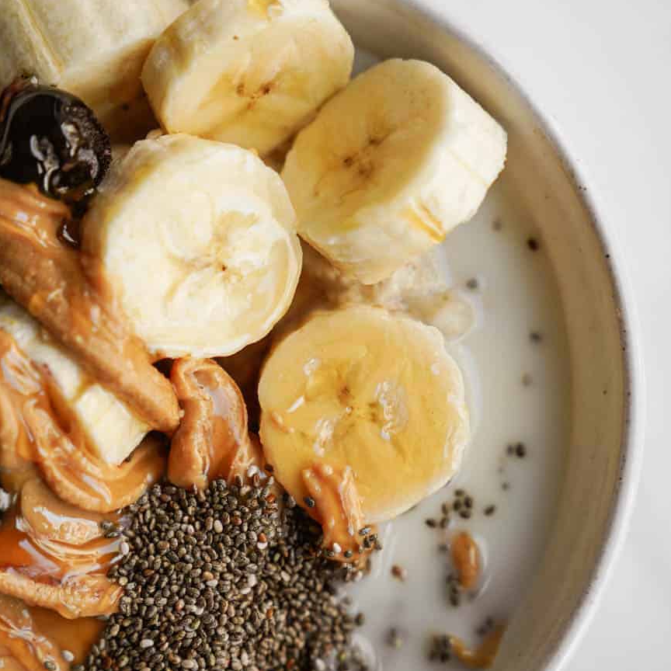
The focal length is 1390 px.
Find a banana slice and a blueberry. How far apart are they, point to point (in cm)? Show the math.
Banana slice: pixel (79, 32), depth ≈ 20.4 cm
Blueberry: pixel (50, 144), depth ≈ 19.2 cm
Offset in the image plane ≈ 1.9 cm
Depth offset = 20.4 - 19.2 = 1.2 cm
Straight-line distance = √(offset in the image plane² + depth offset²) = √(1.9² + 1.2²) = 2.2 cm
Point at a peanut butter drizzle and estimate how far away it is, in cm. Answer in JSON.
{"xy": [60, 286], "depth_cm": 19.5}
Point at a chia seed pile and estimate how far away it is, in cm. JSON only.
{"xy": [222, 631], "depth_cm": 21.5}
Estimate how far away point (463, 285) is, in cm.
22.8
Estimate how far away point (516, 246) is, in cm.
22.8
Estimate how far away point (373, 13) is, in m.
0.218
